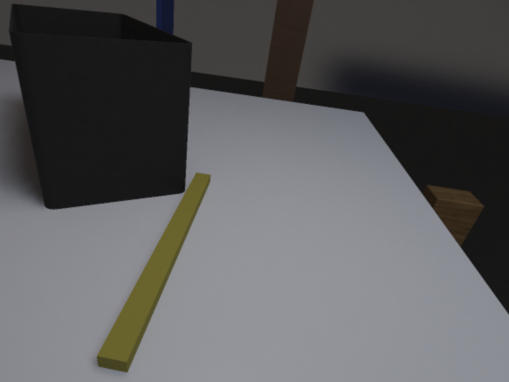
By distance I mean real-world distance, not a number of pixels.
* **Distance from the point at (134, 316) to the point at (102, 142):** 7.6 in
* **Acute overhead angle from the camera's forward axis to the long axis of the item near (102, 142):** 34°
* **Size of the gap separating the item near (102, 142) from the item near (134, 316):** 0.2 in
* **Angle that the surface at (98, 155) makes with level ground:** 90°
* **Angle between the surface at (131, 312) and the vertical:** 90°
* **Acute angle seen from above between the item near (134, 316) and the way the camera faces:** 0°
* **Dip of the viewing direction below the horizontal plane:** 27°
